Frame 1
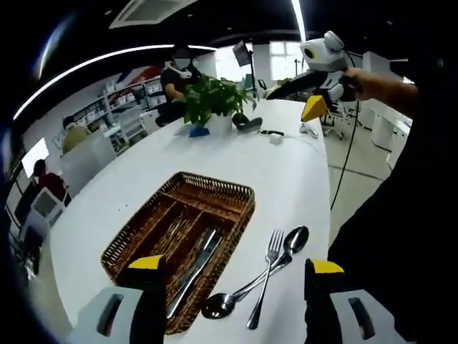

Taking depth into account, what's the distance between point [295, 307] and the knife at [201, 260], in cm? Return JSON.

{"estimate_cm": 19.8}

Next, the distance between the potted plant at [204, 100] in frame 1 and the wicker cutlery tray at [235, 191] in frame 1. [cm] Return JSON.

{"estimate_cm": 47.2}

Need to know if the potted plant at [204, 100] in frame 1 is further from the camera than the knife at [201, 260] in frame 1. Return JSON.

{"estimate": true}

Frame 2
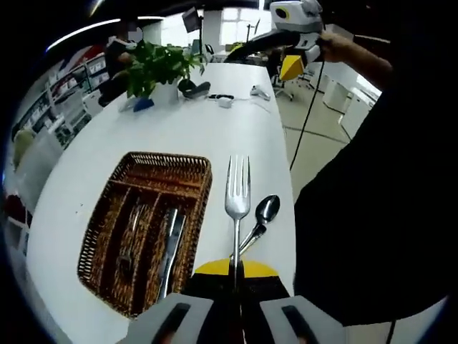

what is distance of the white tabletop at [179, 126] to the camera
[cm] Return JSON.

{"estimate_cm": 47.2}

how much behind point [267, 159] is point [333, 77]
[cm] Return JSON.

{"estimate_cm": 168.7}

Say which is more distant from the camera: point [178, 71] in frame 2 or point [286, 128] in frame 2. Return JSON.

{"estimate": "point [286, 128] in frame 2"}

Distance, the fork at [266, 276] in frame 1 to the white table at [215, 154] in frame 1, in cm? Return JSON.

{"estimate_cm": 48.8}

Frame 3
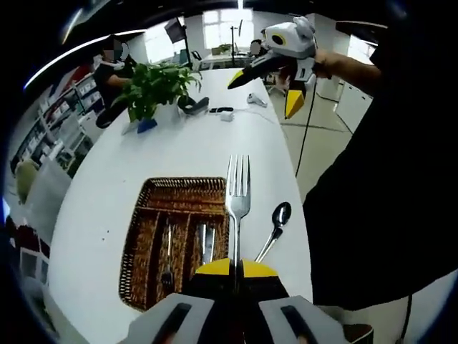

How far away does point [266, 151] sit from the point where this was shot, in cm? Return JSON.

{"estimate_cm": 49.6}

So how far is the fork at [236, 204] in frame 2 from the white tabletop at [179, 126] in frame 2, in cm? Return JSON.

{"estimate_cm": 45.0}

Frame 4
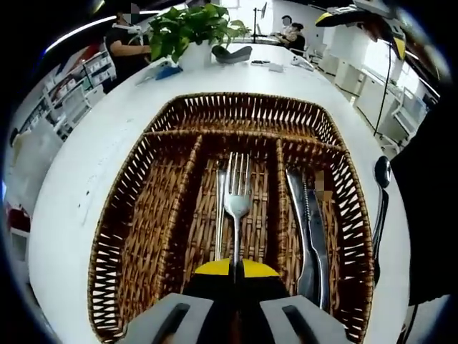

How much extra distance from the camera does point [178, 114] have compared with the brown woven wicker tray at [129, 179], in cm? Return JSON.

{"estimate_cm": 8.2}

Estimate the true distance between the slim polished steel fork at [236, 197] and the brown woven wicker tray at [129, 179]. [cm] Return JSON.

{"estimate_cm": 12.8}

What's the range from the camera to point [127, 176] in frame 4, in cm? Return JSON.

{"estimate_cm": 14.0}

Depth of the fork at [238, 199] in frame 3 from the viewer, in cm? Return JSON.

{"estimate_cm": 14.5}

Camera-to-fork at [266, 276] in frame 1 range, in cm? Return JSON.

{"estimate_cm": 23.9}

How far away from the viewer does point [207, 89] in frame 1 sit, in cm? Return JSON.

{"estimate_cm": 59.6}

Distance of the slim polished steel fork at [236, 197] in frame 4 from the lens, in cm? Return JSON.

{"estimate_cm": 14.8}

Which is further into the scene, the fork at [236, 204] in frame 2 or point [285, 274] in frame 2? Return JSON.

{"estimate": "point [285, 274] in frame 2"}

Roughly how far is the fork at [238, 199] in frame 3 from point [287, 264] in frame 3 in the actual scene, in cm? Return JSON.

{"estimate_cm": 24.9}

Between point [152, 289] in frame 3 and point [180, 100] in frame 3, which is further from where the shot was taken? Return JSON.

{"estimate": "point [180, 100] in frame 3"}

